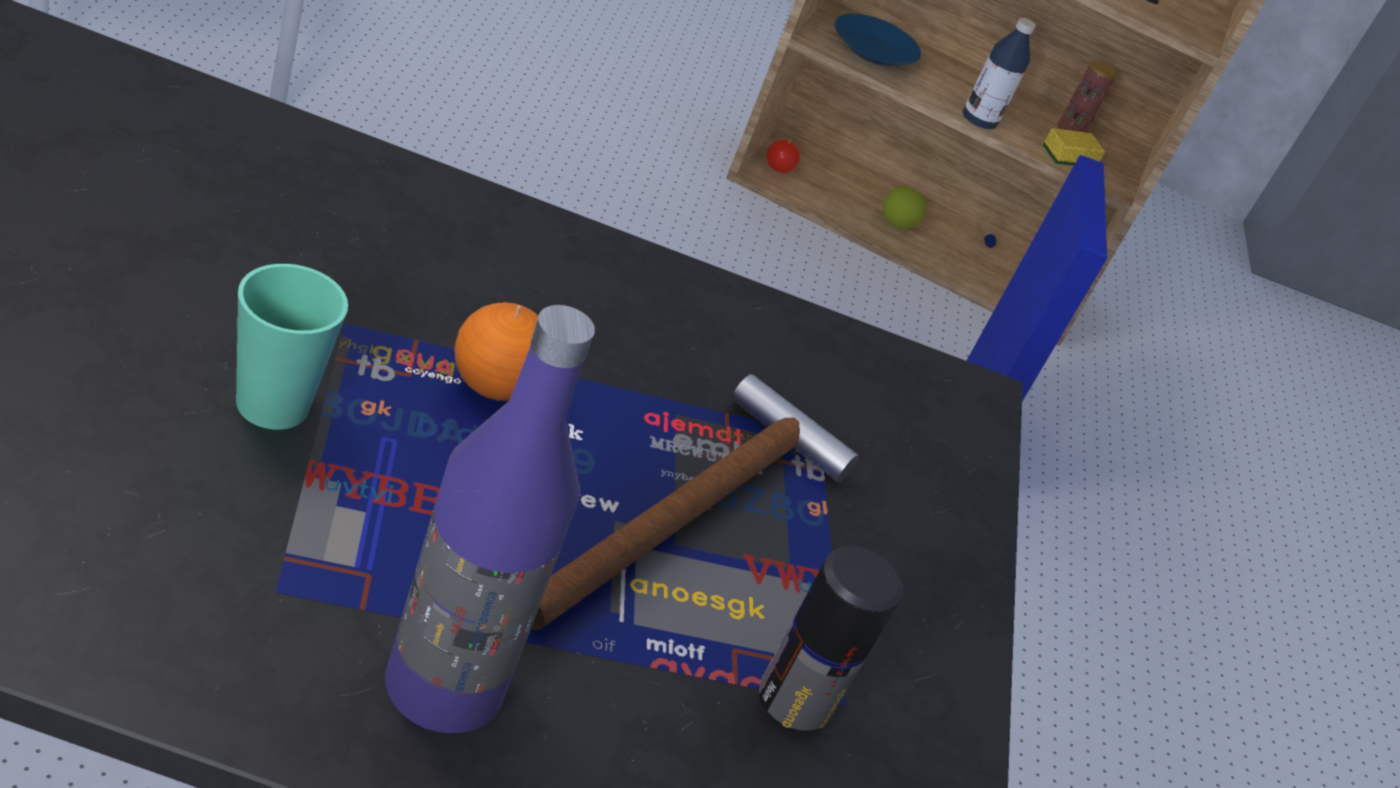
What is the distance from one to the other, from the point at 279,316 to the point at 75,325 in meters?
0.15

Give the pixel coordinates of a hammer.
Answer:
(700, 494)

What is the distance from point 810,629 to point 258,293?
1.448 feet

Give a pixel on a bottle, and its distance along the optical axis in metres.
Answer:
(492, 542), 0.882 metres

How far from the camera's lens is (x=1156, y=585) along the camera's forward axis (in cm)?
251.7

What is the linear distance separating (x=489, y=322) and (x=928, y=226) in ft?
6.56

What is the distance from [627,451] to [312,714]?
34.9cm

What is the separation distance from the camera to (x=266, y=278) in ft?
3.63

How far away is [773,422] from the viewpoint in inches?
50.68

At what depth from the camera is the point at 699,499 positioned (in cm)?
118.1

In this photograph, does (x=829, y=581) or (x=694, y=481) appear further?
(x=694, y=481)

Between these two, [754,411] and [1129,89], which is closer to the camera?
[754,411]

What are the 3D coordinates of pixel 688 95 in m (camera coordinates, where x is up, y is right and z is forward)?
(0.591, -0.023, 3.199)

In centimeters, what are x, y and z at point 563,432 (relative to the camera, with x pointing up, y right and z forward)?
(-2.1, -7.4, 87.1)

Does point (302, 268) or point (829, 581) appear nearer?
point (829, 581)

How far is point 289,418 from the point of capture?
1.13 m

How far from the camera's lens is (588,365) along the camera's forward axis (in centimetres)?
129.3

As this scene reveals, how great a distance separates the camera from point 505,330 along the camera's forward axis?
3.889 ft

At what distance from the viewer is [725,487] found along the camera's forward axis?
3.952 feet
